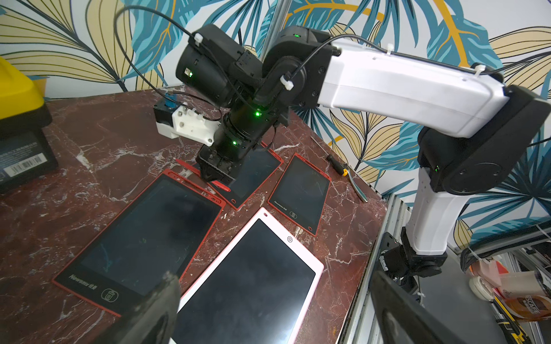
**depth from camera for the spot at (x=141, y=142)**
around 0.424 m

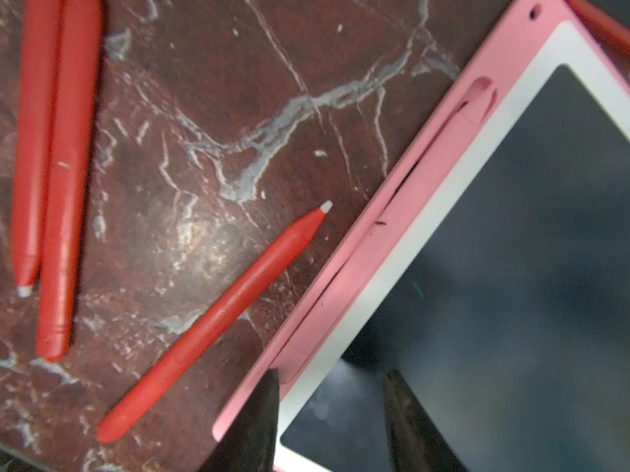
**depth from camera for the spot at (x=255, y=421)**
around 0.072 m

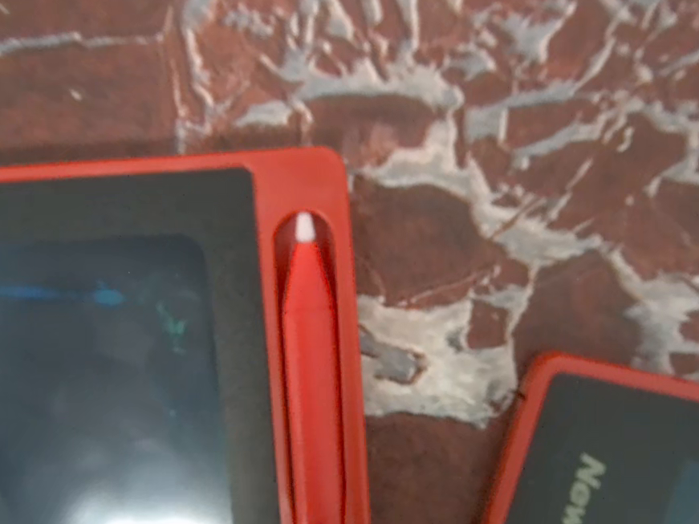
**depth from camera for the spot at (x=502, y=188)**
around 0.095 m

